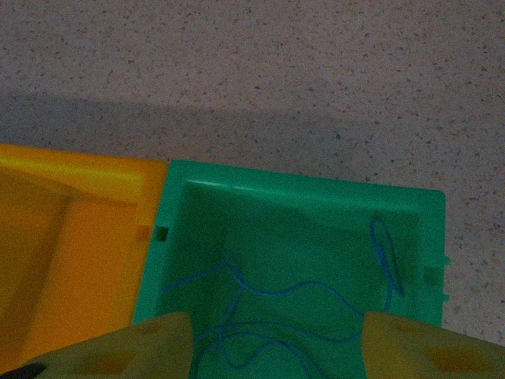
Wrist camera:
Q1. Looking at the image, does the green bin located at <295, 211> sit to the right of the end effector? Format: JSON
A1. {"estimate": true}

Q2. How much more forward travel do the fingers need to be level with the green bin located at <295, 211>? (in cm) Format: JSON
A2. {"estimate_cm": 8.0}

